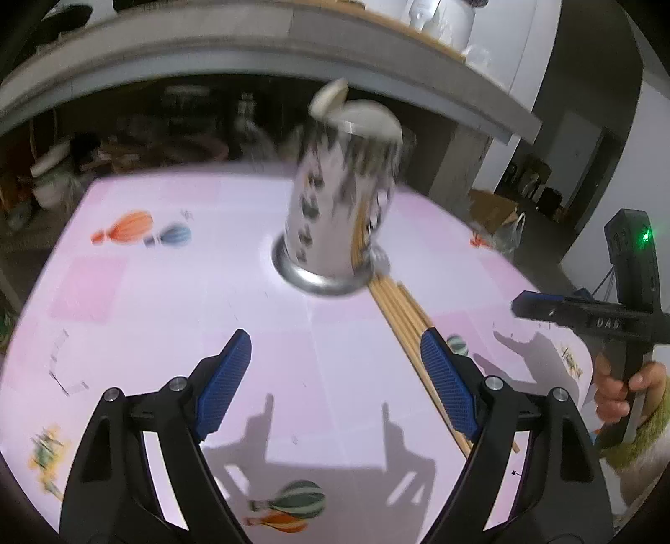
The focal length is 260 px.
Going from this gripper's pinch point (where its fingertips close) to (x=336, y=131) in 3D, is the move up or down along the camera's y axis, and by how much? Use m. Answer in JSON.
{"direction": "up", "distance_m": 0.134}

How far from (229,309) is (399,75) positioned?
40.9 cm

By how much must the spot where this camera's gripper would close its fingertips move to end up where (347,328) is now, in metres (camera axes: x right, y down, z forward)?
(0.011, 0.026, 0.117)

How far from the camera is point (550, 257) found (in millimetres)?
2036

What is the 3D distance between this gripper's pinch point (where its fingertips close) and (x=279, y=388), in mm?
96

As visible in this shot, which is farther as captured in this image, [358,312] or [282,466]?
[358,312]

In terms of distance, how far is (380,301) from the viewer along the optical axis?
0.910 ft

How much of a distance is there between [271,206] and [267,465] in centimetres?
32.8

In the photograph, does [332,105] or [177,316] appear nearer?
[332,105]

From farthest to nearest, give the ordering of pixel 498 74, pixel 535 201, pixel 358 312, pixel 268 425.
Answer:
pixel 535 201, pixel 498 74, pixel 358 312, pixel 268 425

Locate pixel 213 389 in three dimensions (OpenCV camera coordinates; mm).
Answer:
(-43, 43, 74)

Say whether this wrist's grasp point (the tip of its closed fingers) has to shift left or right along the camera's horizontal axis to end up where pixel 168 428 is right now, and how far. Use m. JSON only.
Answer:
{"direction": "left", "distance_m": 0.048}

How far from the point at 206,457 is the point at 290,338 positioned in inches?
5.11

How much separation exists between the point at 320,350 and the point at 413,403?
0.10m

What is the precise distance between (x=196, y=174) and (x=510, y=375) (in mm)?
541

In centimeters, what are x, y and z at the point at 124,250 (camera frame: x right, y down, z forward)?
(-25.9, -1.9, 23.4)

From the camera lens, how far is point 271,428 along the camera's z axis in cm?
16.0

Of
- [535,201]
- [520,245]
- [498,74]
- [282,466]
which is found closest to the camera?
[282,466]

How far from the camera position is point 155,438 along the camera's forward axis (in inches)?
4.71

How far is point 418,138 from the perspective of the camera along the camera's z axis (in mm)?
582

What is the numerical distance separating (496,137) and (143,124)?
3.178 feet

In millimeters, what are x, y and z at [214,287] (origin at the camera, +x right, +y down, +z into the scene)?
(-124, 22, 240)

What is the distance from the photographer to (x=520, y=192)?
11.584 ft

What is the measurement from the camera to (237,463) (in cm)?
13.1

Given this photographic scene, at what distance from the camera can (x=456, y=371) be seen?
0.272 feet

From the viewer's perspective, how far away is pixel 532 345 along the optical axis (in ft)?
0.91
